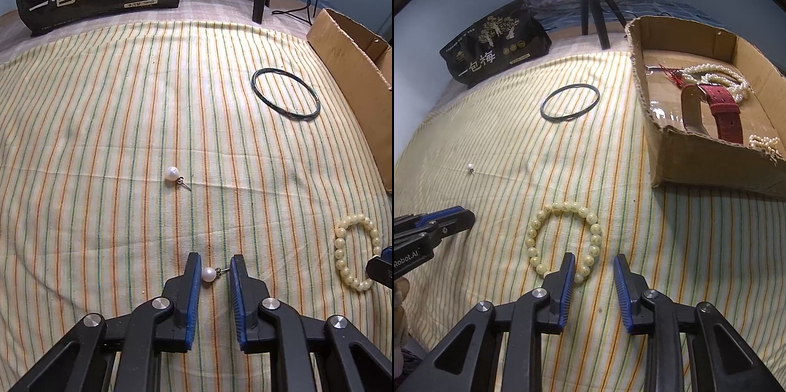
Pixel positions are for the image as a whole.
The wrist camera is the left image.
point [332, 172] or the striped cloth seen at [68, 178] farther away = point [332, 172]
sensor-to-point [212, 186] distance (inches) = 5.5
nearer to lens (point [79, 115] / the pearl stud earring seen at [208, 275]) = pearl stud earring seen at [208, 275]
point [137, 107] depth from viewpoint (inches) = 6.1
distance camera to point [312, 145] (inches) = 6.4
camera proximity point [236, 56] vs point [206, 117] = point [206, 117]
